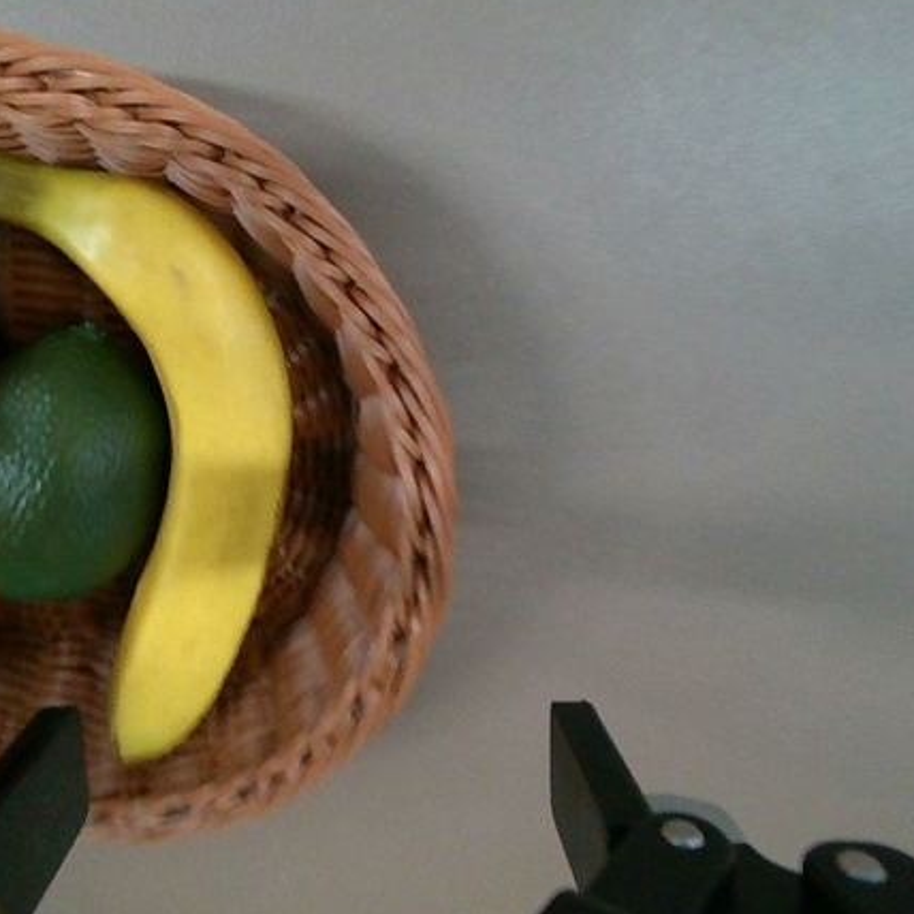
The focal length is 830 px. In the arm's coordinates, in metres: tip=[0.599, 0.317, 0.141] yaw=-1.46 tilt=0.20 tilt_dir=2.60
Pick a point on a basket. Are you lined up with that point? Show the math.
Basket: at (355, 594)
Spot straight below the gripper: (366, 551)
Error right in the picture ≈ -0.004 m
Error up in the picture ≈ -0.017 m
Picture right, in the arm's axes = (cos(yaw), sin(yaw)) = (cos(-1.46), sin(-1.46)) = (0.111, -0.994)
Picture up, in the arm's axes = (-sin(yaw), cos(yaw)) = (0.994, 0.111)
Move = error right × picture right + error up × picture up = -0.004 × (0.111, -0.994) + (-0.017) × (0.994, 0.111) = (-0.017, 0.002) m
New position = tip + move = (0.599, 0.317) + (-0.017, 0.002) = (0.582, 0.319) m
Length of the move = √((-0.017)² + 0.002²) = 0.017 m
Lined up (within 0.02 m)? 0.017 < 0.02, so yes
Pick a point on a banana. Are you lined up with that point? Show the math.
Banana: at (146, 246)
Spot straight below the gripper: (366, 551)
Error right in the picture ≈ -0.055 m
Error up in the picture ≈ 0.089 m
Picture right, in the arm's axes = (cos(yaw), sin(yaw)) = (cos(-1.46), sin(-1.46)) = (0.111, -0.994)
Picture up, in the arm's axes = (-sin(yaw), cos(yaw)) = (0.994, 0.111)
Move = error right × picture right + error up × picture up = -0.055 × (0.111, -0.994) + 0.089 × (0.994, 0.111) = (0.082, 0.065) m
New position = tip + move = (0.599, 0.317) + (0.082, 0.065) = (0.681, 0.382) m
Length of the move = √(0.082² + 0.065²) = 0.105 m
Lined up (within 0.02 m)? 0.105 ≥ 0.02, so no
